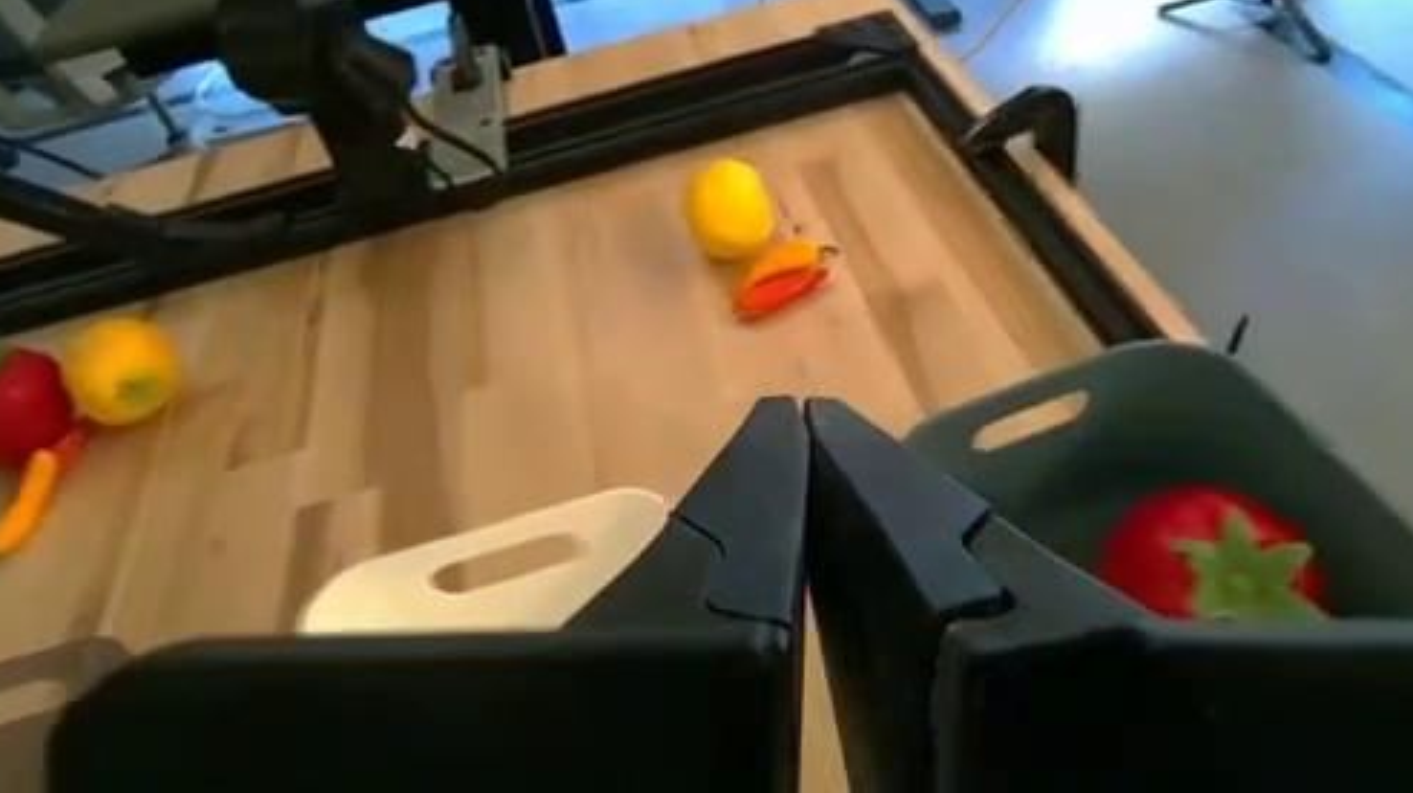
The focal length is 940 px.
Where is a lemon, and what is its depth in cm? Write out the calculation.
Position in the image: (725, 199)
Edge pixels: (712, 161), (744, 257)
Span in the image = √((744 − 712)² + (257 − 161)²) = 101 px
True span ≈ 5.9 cm
Depth = focal length × true span ÷ span in the image = 940 × 5.9 ÷ 101 = 54.9 cm
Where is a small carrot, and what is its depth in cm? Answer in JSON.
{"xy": [782, 288], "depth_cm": 51.3}
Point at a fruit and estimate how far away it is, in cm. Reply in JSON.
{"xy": [1204, 558], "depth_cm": 29.7}
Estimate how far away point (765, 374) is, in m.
0.48
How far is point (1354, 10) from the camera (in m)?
2.26
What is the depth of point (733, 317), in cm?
51.4
